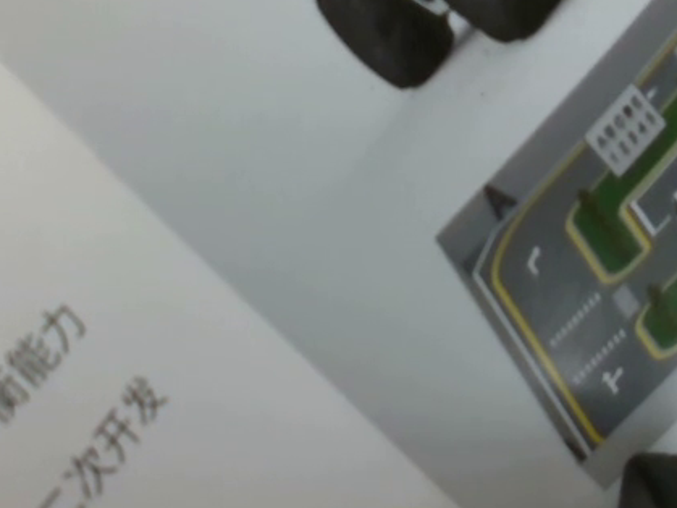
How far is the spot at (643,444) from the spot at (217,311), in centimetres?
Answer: Around 6.7 cm.
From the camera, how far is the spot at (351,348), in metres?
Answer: Somewhere near 0.124 m.
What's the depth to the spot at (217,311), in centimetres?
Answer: It's about 11.6 cm away.
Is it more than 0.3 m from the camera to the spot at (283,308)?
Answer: No.
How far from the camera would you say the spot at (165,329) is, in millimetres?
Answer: Roughly 112 mm.
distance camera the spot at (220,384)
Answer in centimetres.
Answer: Close to 11.5 cm.
